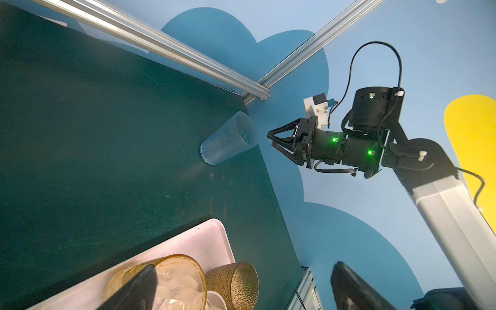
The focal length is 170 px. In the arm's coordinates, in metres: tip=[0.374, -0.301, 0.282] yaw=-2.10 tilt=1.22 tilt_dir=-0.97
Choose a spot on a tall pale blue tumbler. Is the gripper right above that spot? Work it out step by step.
Tall pale blue tumbler: at (233, 139)
Where the gripper would land: (104, 272)
Error right in the image ≈ 0.129 m
Error up in the image ≈ 0.240 m
Image right, in the arm's axes = (cos(yaw), sin(yaw)) = (cos(-2.10), sin(-2.10)) = (-0.505, -0.863)
Image up, in the arm's axes = (-sin(yaw), cos(yaw)) = (0.863, -0.505)
Move = error right × image right + error up × image up = 0.129 × (-0.505, -0.863) + 0.240 × (0.863, -0.505) = (0.142, -0.233) m
New position = tip + move = (0.374, -0.301) + (0.142, -0.233) = (0.516, -0.534) m
Distance to move = √(0.142² + (-0.233)²) = 0.273 m
Lined up (within 0.02 m)? 0.273 ≥ 0.02, so no
